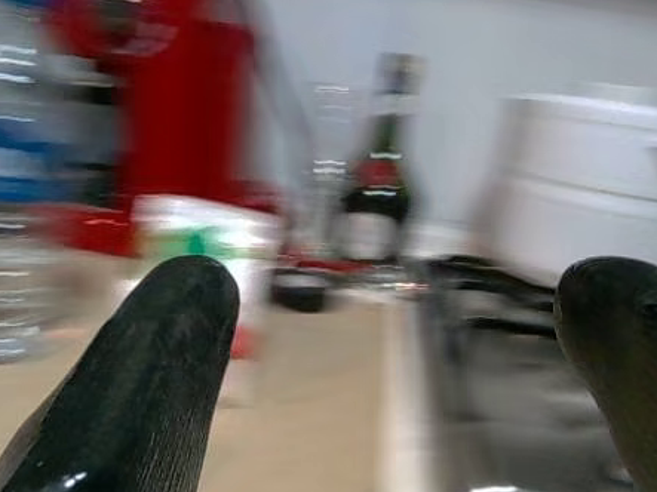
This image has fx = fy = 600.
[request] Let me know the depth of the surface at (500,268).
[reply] Depth: 24.4 in.
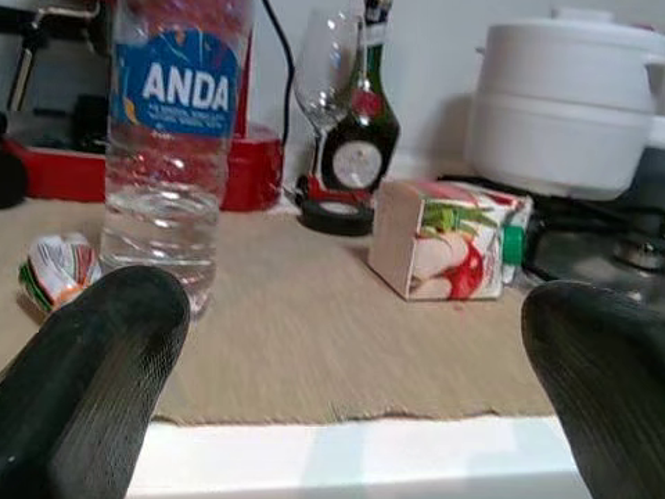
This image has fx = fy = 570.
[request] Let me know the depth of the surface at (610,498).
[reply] Depth: 3.2 in.
